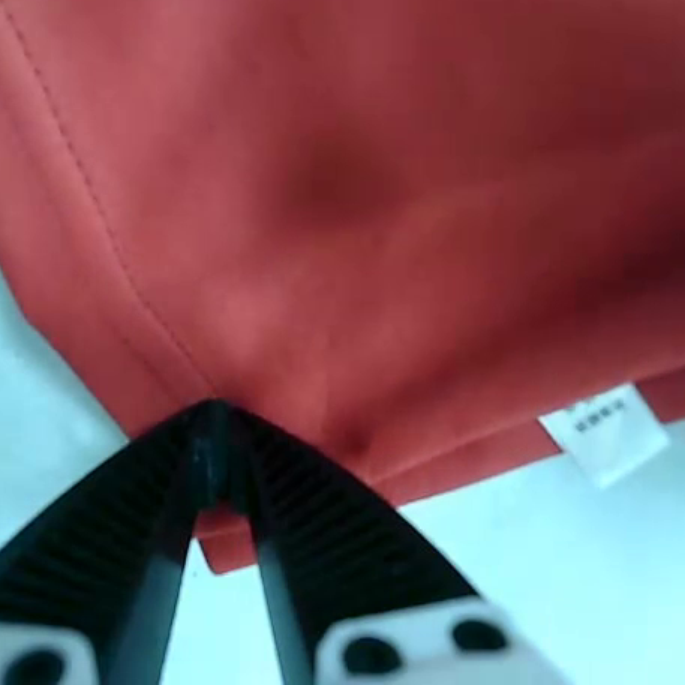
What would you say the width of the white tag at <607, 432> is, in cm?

1.6 cm

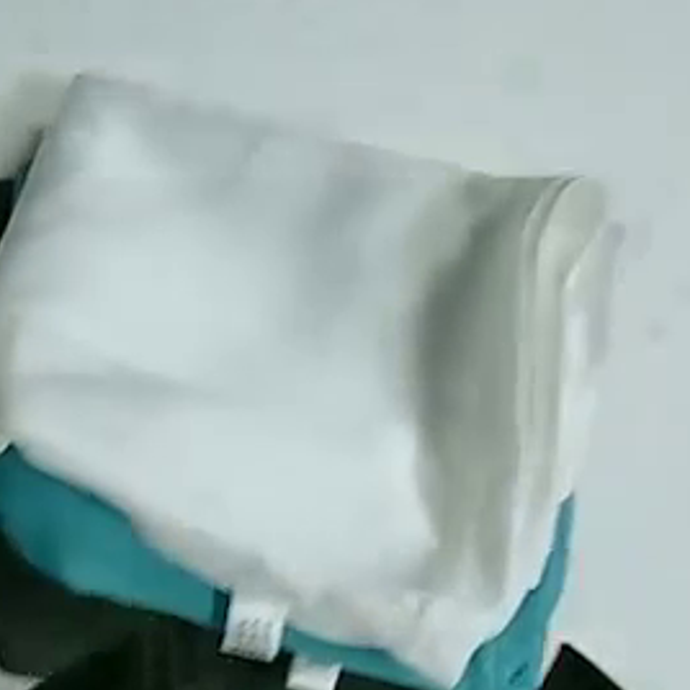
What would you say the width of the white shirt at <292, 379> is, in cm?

16.2 cm

